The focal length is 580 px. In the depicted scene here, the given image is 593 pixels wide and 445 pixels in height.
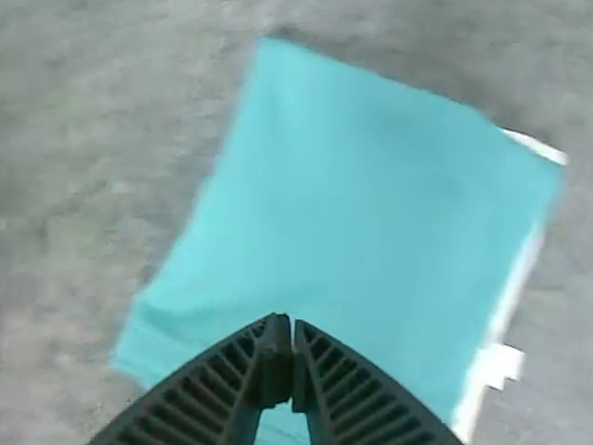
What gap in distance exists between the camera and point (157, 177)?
280 mm

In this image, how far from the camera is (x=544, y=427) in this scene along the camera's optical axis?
0.289 metres

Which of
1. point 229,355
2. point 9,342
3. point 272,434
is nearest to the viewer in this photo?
point 229,355

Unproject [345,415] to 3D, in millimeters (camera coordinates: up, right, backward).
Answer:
(-32, 8, -96)

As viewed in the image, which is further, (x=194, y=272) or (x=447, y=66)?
(x=447, y=66)

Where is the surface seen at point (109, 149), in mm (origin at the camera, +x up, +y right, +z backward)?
(34, -87, -279)

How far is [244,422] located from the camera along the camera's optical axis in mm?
105

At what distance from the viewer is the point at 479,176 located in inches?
9.67

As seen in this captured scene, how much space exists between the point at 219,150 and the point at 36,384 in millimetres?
137

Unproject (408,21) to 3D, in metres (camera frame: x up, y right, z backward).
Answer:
(0.100, 0.056, -0.289)

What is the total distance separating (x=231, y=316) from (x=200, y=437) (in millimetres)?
149

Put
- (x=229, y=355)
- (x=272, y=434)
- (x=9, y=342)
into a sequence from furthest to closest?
(x=9, y=342), (x=272, y=434), (x=229, y=355)

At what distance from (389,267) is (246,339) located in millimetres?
133

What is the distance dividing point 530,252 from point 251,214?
0.146 m

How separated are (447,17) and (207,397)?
24.7cm

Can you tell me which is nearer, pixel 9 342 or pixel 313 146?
pixel 313 146

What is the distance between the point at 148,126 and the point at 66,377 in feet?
0.403

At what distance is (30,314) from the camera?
0.276 m

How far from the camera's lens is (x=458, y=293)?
245 mm

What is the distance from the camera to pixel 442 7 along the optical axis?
29.1 centimetres

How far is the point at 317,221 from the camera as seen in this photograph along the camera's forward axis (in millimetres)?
247

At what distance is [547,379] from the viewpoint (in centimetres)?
28.9
